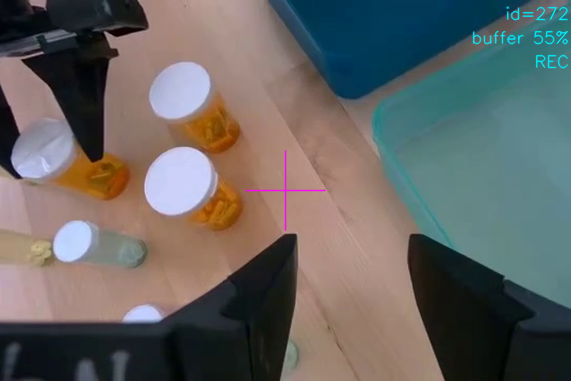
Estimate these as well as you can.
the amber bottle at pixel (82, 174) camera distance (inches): 9.6
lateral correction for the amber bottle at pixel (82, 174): left
